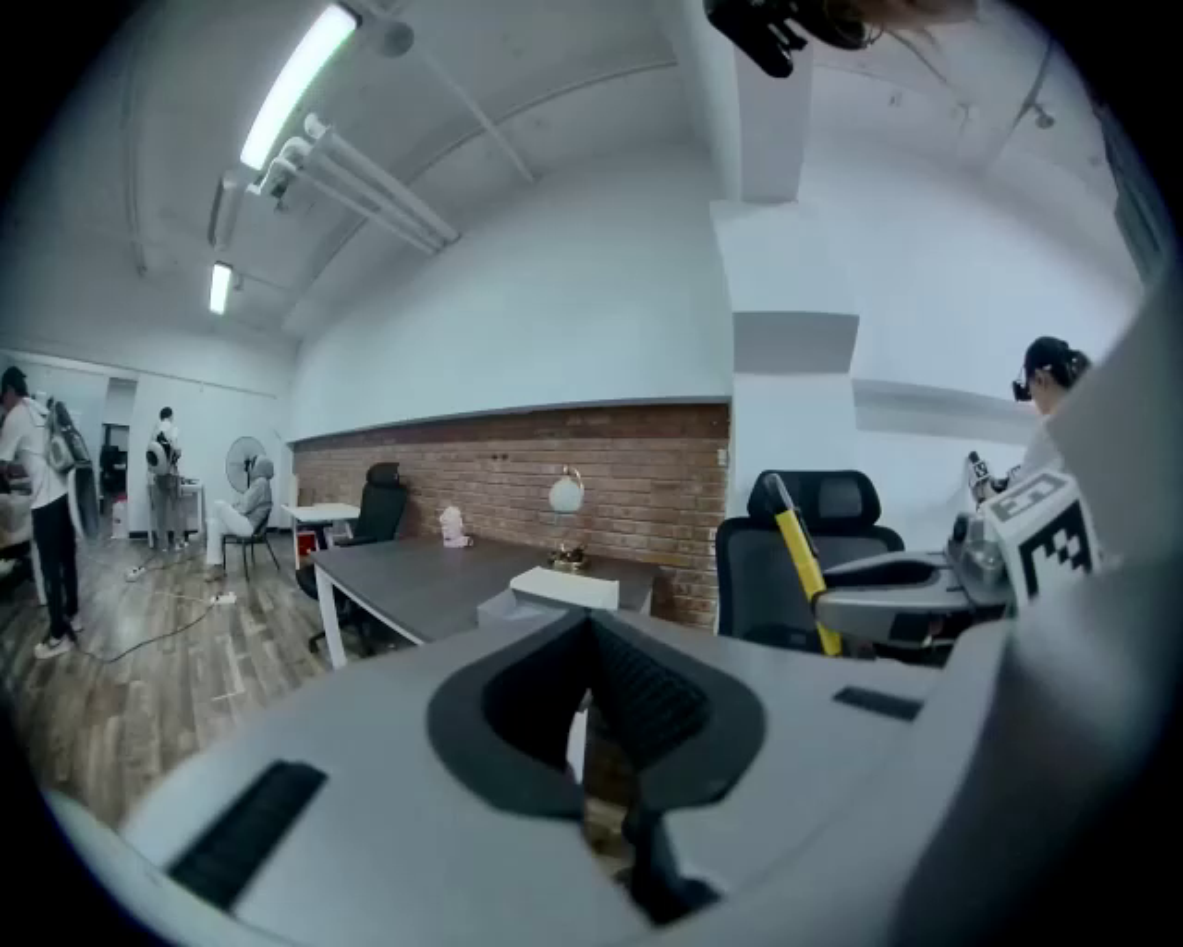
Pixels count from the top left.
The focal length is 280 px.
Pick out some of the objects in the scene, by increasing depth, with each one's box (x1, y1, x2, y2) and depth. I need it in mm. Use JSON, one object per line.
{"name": "black office chair", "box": [715, 472, 904, 653], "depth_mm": 656}
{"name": "white box", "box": [510, 568, 619, 609], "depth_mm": 684}
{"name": "table lamp", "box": [549, 464, 586, 572], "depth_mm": 1077}
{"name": "black office chair", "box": [296, 462, 407, 653], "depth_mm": 1583}

